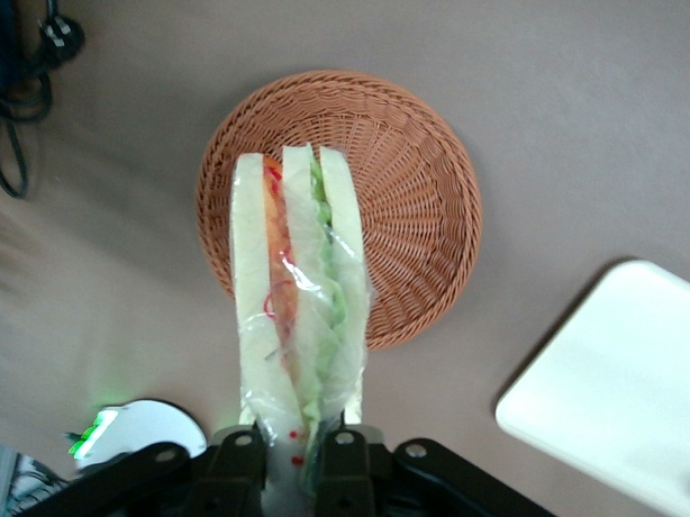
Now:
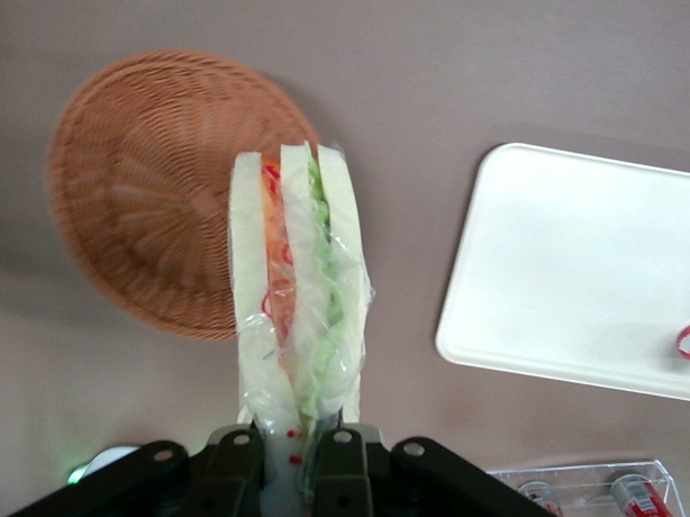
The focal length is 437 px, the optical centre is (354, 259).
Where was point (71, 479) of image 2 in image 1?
[99, 416]
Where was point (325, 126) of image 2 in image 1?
[481, 186]
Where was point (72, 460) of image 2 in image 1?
[106, 398]
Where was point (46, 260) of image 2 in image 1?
[156, 214]
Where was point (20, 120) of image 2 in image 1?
[187, 80]
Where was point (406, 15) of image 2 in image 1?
[602, 115]
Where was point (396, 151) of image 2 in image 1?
[535, 231]
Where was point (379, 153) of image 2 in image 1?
[519, 227]
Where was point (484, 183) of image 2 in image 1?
[604, 287]
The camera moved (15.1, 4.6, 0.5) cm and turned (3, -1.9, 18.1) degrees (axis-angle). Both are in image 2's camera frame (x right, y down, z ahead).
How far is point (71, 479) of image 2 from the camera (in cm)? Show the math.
In image 1: (99, 416)
Lens distortion: small
Without the rotation = (99, 416) rotated by (-3, 1.9, -18.1) degrees = (177, 510)
Disparity in x = 177 − 71 = 106 px
Pixels from centre = 177 − 354 = -177 px
Depth = (focal length × move right − pixels from centre × move ahead) / disparity = (437 × 15.1 − (-177) × 0.5) / 106 = (6598.7 − (-88.5)) / 106 = 6687.2 / 106 = 63.1 cm
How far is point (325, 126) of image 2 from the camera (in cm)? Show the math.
In image 1: (481, 186)
Lens distortion: small
Without the rotation = (481, 186) rotated by (-3, 1.9, -18.1) degrees = (470, 170)
Disparity in x = 470 − 325 = 145 px
Pixels from centre = 470 − 354 = 116 px
Depth = (focal length × move right − pixels from centre × move ahead) / disparity = (437 × 15.1 − 116 × 0.5) / 145 = (6598.7 − 58) / 145 = 6540.7 / 145 = 45.1 cm
